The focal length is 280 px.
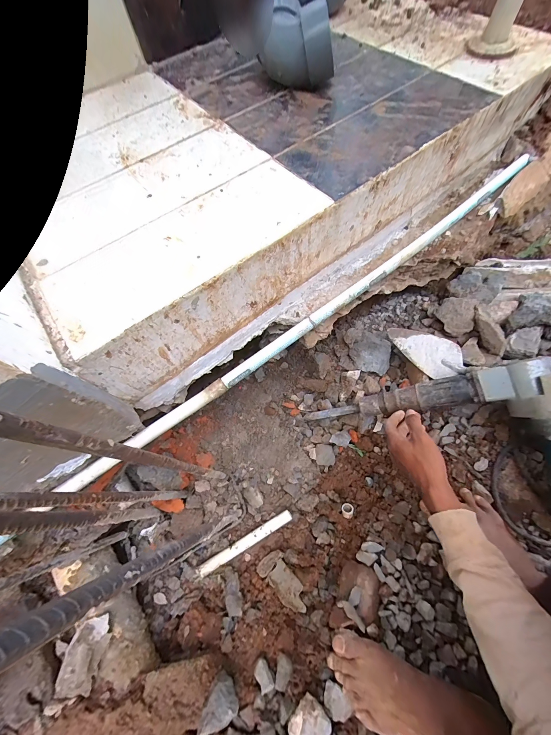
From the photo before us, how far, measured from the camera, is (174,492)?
52.4cm

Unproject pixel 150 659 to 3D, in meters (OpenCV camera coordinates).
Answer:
(-0.205, 0.477, 0.451)

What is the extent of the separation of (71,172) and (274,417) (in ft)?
2.00

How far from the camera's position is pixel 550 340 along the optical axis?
1.856ft

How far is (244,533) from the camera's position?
583 mm

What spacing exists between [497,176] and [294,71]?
481 millimetres

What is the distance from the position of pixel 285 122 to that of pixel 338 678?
0.92m

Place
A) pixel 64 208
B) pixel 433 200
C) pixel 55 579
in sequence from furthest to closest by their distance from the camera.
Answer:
pixel 433 200 > pixel 55 579 > pixel 64 208

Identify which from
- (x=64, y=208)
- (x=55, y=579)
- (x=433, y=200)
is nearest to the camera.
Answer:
(x=64, y=208)

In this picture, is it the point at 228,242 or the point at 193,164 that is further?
the point at 193,164

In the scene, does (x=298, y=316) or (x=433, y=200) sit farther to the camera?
(x=433, y=200)

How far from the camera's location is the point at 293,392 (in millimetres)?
691

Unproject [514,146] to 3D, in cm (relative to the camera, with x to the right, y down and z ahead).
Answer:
(54.2, -50.3, 62.7)

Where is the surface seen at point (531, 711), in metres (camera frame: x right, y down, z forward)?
(0.218, 0.294, 0.236)

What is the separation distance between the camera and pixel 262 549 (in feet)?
1.84

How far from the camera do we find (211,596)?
53.1 cm

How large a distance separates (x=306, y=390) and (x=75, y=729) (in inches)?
25.13

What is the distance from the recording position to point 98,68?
23.45 inches

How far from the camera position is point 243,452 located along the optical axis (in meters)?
0.65

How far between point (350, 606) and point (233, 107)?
91.6cm

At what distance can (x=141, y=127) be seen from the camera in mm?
519

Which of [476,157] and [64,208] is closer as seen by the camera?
[64,208]

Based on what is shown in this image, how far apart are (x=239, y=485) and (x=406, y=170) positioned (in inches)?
26.53
